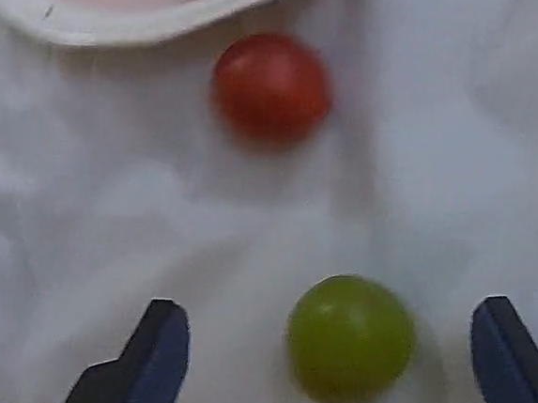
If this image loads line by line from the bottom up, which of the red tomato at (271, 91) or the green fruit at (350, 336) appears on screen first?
The green fruit.
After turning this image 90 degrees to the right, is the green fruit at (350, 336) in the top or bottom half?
Bottom.
